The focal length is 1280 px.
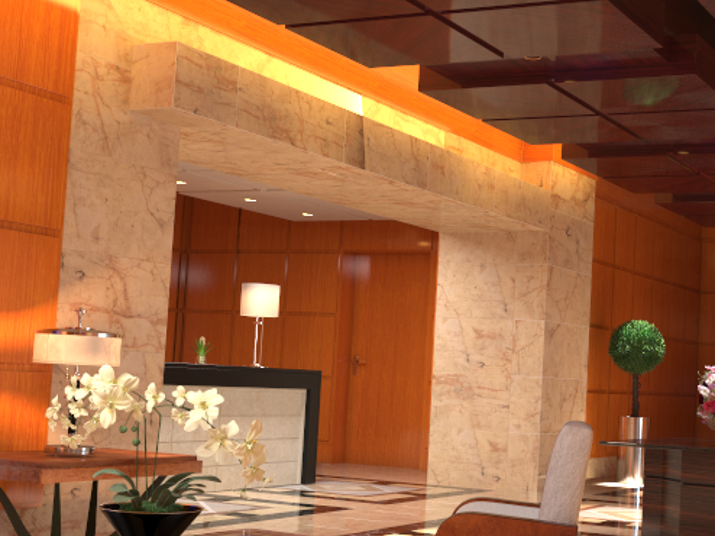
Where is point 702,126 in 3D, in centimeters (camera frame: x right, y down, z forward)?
(282, -116, 1028)

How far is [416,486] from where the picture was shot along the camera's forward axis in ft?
43.8

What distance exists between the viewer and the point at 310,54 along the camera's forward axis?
33.4ft

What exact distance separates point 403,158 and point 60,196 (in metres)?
3.65

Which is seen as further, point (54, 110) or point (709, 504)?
point (709, 504)

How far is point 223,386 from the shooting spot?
1178cm

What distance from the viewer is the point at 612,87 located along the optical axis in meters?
9.16

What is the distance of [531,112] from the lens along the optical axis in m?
10.2

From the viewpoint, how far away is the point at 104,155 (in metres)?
8.24

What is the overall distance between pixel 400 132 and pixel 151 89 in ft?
9.51

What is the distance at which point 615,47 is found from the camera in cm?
807

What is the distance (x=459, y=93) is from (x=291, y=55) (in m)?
1.33

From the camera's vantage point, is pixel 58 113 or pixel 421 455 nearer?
pixel 58 113

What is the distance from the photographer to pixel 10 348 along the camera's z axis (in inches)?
296

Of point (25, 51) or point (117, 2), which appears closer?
point (25, 51)

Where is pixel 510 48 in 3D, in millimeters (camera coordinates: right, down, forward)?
(993, -1427, 8304)

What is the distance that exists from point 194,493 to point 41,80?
499 cm

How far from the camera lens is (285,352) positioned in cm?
1661

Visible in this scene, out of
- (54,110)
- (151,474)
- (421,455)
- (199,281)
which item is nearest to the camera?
(151,474)

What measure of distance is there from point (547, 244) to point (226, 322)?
210 inches

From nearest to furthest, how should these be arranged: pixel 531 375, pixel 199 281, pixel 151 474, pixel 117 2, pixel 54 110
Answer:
pixel 151 474 → pixel 54 110 → pixel 117 2 → pixel 531 375 → pixel 199 281

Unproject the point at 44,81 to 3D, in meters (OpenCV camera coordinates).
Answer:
(-1.82, -1.09, 7.74)

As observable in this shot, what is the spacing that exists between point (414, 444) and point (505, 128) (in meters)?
6.08
